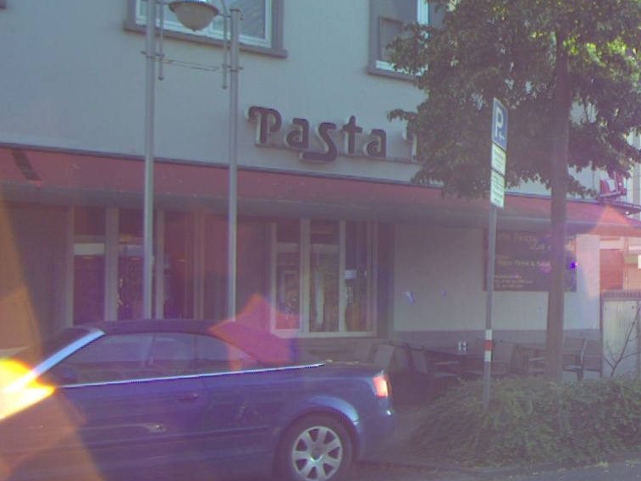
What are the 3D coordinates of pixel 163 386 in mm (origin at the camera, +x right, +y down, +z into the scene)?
(-1112, 1030, 6369)

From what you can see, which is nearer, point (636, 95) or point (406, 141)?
point (636, 95)

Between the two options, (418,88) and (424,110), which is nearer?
(424,110)

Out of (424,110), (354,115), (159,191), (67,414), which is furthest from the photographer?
(354,115)

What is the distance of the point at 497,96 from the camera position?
32.4 feet

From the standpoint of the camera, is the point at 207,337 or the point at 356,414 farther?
the point at 207,337

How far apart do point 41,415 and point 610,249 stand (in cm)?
3582

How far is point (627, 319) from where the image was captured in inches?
407

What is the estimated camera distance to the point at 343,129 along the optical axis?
12103 mm

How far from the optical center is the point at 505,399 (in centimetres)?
787

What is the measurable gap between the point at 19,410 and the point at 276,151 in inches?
252

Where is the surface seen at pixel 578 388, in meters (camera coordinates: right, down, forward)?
(2.68, 1.48, 8.32)

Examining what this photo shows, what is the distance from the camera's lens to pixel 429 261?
12.7m

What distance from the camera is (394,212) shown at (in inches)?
406

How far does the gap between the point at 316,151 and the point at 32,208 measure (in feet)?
11.8

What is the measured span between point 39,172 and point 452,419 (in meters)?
4.78

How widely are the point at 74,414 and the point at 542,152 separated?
685 centimetres

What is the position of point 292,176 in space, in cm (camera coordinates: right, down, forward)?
(-32, -80, 1121)

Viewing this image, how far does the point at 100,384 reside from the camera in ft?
20.4

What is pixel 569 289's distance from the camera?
13.9 m

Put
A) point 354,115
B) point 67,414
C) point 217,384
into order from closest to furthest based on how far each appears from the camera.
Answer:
point 67,414
point 217,384
point 354,115

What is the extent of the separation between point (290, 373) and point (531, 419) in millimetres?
2538

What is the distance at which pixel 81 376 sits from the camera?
6.22 metres
